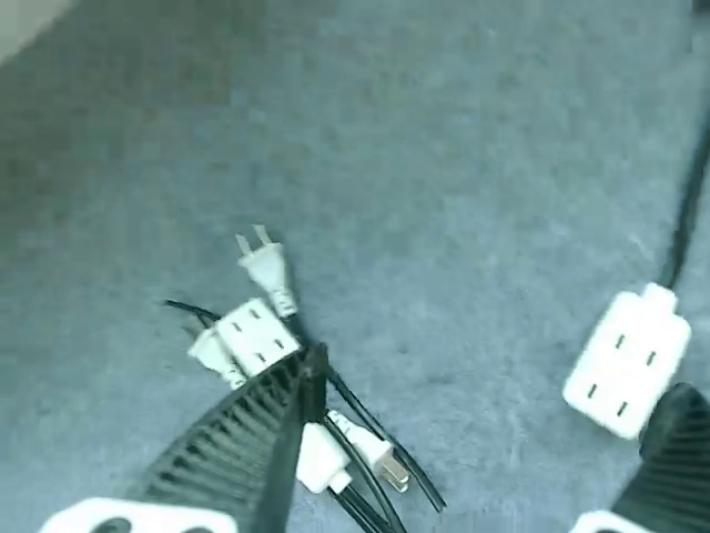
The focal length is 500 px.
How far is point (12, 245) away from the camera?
1.382ft

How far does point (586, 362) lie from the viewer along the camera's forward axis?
0.23m

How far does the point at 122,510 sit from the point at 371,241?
0.694 ft

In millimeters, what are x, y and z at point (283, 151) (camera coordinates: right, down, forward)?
(-50, -68, 296)

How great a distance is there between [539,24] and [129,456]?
0.38 m

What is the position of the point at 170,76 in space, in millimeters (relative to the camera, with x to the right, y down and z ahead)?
(-130, -125, 329)

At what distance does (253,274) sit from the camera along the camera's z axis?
0.997 feet

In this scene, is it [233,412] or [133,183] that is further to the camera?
[133,183]

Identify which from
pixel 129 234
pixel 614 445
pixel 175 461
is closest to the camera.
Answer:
pixel 175 461

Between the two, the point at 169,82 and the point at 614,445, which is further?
the point at 169,82

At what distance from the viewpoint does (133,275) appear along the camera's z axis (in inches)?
14.09

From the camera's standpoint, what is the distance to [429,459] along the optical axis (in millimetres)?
263

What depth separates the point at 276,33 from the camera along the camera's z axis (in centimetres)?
29.0

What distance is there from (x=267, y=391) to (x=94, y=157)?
1.094 ft

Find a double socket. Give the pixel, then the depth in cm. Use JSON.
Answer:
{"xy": [628, 361], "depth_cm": 21.7}

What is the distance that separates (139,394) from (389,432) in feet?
0.65

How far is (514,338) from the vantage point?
0.791ft

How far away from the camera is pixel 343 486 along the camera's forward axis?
265 millimetres
